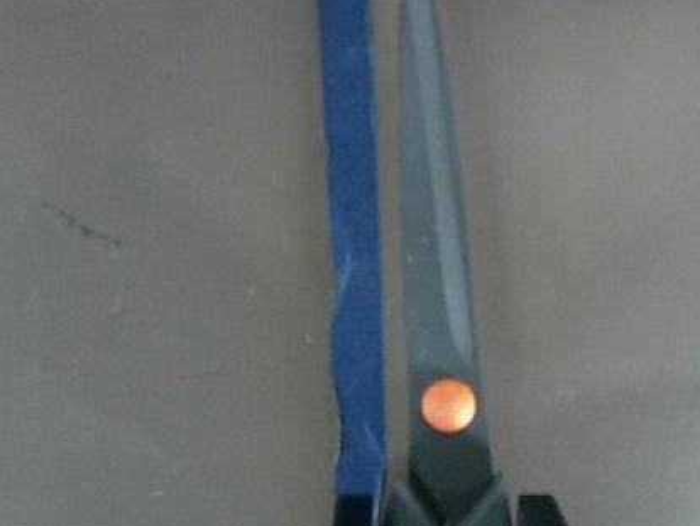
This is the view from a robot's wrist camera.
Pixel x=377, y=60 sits 15 cm from the camera.
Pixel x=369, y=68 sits 15 cm from the camera.
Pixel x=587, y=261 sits 16 cm from the camera.
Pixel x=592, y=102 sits 15 cm from the camera.
